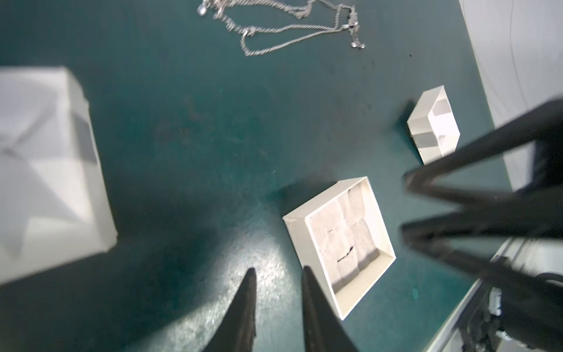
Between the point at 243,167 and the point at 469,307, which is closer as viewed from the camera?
the point at 243,167

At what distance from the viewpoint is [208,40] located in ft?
0.496

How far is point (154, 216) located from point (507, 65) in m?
0.708

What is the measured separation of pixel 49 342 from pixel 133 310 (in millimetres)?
32

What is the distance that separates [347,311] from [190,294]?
10.5cm

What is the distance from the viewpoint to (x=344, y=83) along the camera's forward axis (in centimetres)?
21.8

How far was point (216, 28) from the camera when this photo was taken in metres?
0.156

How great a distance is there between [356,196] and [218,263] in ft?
0.398

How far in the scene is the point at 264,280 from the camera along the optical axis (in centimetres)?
14.4

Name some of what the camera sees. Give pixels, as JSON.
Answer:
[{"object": "necklace", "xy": [283, 28]}]

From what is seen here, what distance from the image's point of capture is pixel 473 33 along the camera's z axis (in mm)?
469

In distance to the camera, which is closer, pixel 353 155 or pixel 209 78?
pixel 209 78

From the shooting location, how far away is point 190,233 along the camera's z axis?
0.414 ft

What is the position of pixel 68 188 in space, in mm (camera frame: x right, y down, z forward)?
(-82, 7, 77)

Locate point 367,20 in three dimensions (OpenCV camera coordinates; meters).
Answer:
(0.118, -0.184, 0.258)

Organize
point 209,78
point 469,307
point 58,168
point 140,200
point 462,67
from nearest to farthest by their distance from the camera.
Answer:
1. point 58,168
2. point 140,200
3. point 209,78
4. point 469,307
5. point 462,67

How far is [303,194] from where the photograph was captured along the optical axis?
0.562 ft

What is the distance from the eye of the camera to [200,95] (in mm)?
142
